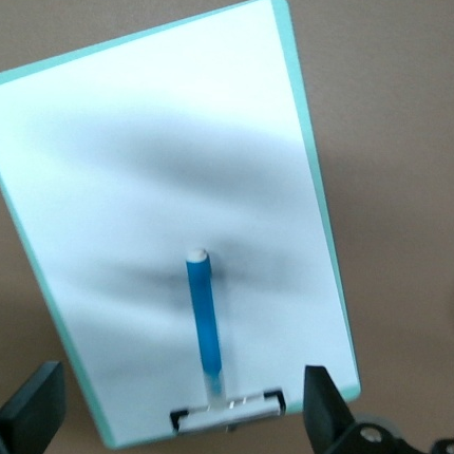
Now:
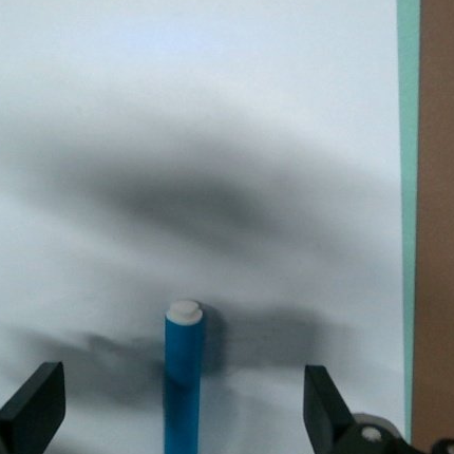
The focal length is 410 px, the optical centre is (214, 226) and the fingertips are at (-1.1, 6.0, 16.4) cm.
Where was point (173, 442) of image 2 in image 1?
[202, 338]
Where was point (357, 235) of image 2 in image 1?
[288, 189]
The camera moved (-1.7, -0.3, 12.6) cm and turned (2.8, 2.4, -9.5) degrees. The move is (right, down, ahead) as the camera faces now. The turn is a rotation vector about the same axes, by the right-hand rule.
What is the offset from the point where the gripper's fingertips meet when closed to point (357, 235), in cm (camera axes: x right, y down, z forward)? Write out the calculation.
Same point in image 1: (288, 189)
Lens distortion: small
With the camera's turn undone = (288, 189) rotated by (-2.8, -2.4, 9.5) degrees = (274, 220)
Shift in x = 274 - 357 = -83 px
Pixels from centre = 274 - 214 = 60 px
Depth = (focal length * move right - pixels from centre * move ahead) / shift = (410 * (-1.7) - 60 * 12.6) / (-83) = (-697 - 756) / (-83) = -1453 / (-83) = 17.5 cm
Right of the camera = (x - centre x) * depth / focal length = (357 - 214) * 17.5 / 410 = 6.1 cm
Down from the camera = (y - centre y) * depth / focal length = (235 - 226) * 17.5 / 410 = 0.4 cm
From the fingertips = (right, down, depth) - fingertips = (6.1, 0.4, 17.5) - (-1.1, 6.0, 16.4) = (7.2, -5.6, 1.1) cm
Between the fingers? no
